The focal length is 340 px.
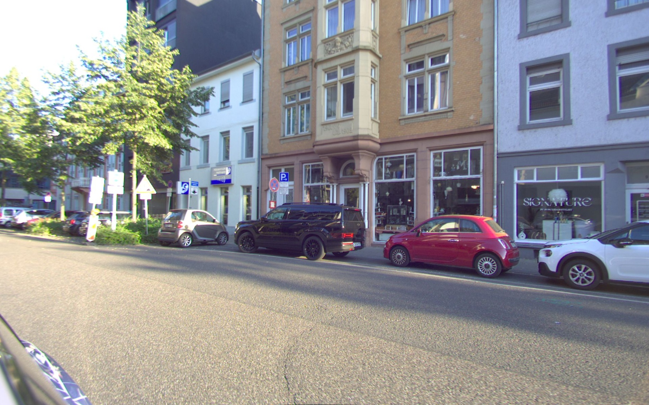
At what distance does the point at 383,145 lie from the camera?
47.3ft

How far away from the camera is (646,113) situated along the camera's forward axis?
9.50m

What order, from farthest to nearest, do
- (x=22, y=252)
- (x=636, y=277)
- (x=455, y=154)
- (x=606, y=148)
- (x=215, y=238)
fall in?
(x=455, y=154) > (x=215, y=238) > (x=22, y=252) > (x=606, y=148) > (x=636, y=277)

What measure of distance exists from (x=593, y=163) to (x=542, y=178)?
136cm

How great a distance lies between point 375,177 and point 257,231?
6035 mm

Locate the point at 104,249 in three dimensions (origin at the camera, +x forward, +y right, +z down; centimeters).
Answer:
(1290, -821, 178)

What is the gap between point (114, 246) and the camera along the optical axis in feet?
46.7

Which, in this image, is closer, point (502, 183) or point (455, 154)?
point (502, 183)

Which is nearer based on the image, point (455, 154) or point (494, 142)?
point (494, 142)

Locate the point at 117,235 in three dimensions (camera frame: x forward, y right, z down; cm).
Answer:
(1459, -872, 143)

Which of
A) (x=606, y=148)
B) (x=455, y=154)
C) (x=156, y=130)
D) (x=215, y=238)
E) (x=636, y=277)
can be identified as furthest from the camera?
(x=156, y=130)

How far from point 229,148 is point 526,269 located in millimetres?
18242

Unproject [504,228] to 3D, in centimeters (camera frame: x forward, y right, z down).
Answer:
(852, 466, 66)

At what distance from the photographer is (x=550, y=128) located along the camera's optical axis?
1088cm

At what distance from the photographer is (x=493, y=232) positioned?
815cm

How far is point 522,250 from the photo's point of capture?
850 centimetres

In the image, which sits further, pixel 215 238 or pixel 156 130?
pixel 156 130

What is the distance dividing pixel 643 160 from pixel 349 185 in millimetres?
9841

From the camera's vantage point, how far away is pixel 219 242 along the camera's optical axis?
14.7m

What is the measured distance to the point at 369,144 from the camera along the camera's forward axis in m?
13.7

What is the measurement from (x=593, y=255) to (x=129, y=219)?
17994mm

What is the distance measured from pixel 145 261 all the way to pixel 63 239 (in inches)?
490

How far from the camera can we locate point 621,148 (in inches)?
387
